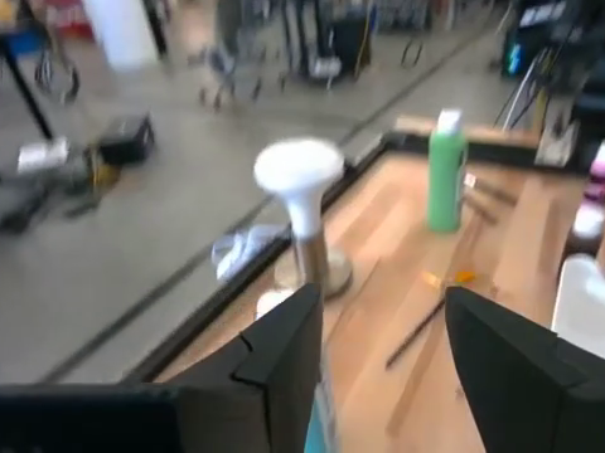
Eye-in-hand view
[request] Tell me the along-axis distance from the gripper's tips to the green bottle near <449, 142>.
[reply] 392 mm
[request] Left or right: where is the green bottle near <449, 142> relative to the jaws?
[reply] Right
